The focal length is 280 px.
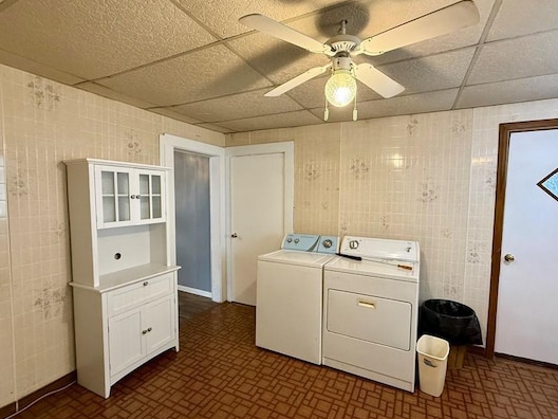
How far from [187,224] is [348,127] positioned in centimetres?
249

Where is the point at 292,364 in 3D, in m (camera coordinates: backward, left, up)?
(-2.33, -0.11, -1.30)

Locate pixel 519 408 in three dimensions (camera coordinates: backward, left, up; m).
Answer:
(-1.80, -1.59, -1.32)

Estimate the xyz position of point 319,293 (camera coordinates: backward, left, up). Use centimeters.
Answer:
(-225, -33, -68)

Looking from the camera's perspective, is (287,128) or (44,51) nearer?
(44,51)

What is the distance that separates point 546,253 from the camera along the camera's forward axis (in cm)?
217

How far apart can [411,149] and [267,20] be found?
2.09 metres

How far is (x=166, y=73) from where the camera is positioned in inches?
69.8

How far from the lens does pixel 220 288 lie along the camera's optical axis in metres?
3.61

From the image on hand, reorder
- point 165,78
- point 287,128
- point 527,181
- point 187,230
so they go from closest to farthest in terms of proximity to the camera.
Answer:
point 165,78, point 527,181, point 287,128, point 187,230

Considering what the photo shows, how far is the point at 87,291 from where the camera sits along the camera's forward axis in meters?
1.95

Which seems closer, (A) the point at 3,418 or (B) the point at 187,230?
(A) the point at 3,418

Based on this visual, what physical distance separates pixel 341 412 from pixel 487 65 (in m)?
2.28

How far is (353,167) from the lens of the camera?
9.32ft

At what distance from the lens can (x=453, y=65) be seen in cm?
157

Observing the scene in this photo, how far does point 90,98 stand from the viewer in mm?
2144

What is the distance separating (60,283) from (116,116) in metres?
1.33

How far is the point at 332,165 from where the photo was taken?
2942 millimetres

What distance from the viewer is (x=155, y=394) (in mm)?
1977

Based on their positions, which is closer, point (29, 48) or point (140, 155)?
point (29, 48)

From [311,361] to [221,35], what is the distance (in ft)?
7.76

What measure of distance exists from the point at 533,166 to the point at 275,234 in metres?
2.44

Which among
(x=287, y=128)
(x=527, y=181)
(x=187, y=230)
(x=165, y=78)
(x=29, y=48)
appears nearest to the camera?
(x=29, y=48)
